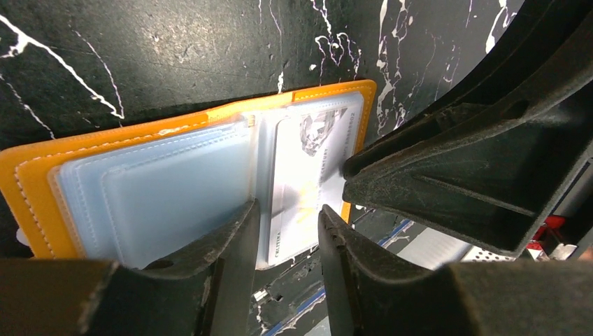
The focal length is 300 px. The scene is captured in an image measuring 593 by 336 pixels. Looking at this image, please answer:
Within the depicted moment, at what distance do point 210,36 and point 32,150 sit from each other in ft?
0.20

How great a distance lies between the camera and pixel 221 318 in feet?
0.25

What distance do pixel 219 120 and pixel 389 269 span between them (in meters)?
0.08

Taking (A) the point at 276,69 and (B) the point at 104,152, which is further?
(A) the point at 276,69

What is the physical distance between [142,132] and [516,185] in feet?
0.49

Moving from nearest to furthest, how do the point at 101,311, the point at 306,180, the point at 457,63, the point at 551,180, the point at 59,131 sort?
the point at 101,311 → the point at 59,131 → the point at 551,180 → the point at 306,180 → the point at 457,63

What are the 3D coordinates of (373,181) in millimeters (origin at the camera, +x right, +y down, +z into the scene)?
(39, 5, 145)

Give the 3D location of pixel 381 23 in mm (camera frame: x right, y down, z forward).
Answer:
(45, -74, 150)

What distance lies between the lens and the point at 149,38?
89 mm

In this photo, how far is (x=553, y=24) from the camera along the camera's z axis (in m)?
0.12

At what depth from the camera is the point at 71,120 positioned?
0.284 ft

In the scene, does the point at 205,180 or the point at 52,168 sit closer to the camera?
the point at 52,168

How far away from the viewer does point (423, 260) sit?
48.1 cm

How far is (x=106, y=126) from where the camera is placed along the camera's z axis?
0.306 ft

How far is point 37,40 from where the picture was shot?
0.07m

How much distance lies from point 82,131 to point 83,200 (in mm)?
22

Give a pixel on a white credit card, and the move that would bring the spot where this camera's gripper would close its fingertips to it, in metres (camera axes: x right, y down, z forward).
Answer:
(308, 176), offset (0.012, -0.015, 0.013)

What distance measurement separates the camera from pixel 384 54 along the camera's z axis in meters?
0.17
